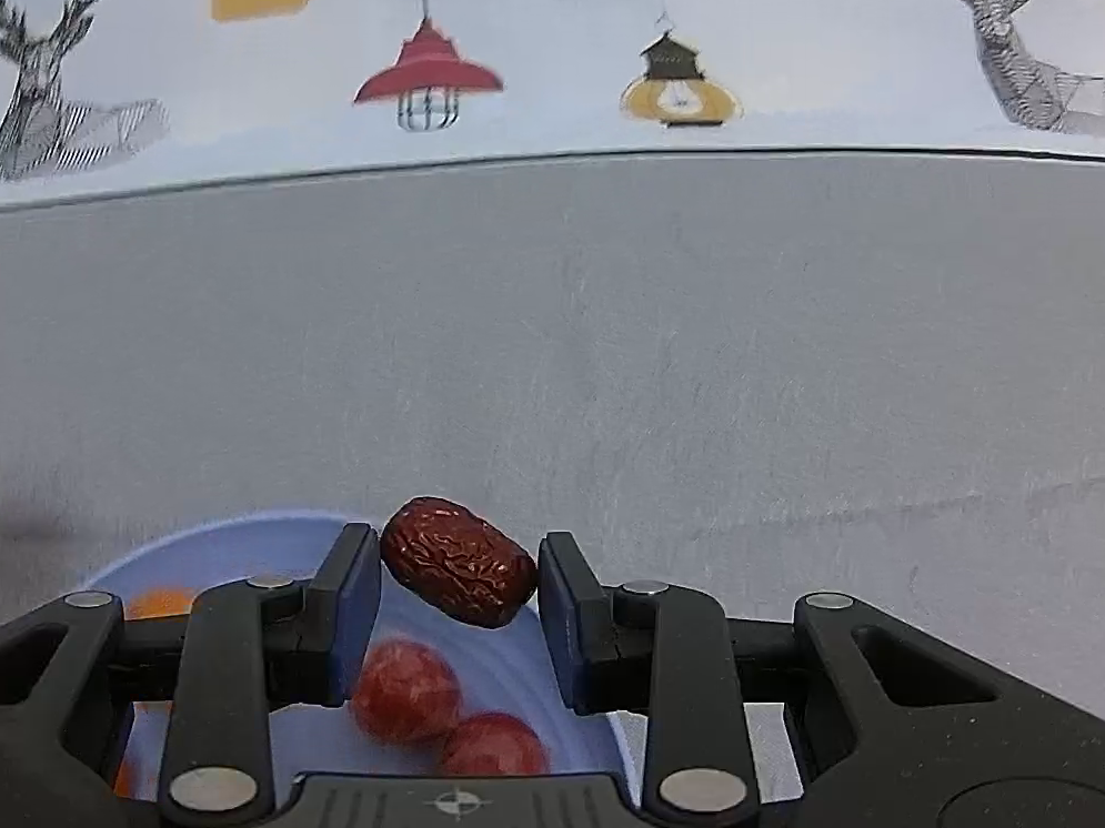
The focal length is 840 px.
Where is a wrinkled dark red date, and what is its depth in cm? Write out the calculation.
Position in the image: (440, 549)
Edges: (393, 517), (521, 606)
Size in pixels = √((521 − 393)² + (606 − 517)²) = 156 px
Actual size ≈ 2.8 cm
Depth = focal length × actual size / size in pixels = 840 × 2.8 / 156 = 15.1 cm
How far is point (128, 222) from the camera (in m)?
0.402
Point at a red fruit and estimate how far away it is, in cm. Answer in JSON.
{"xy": [409, 695], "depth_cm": 21.6}
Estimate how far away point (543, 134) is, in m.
0.416
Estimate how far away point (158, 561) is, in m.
0.250
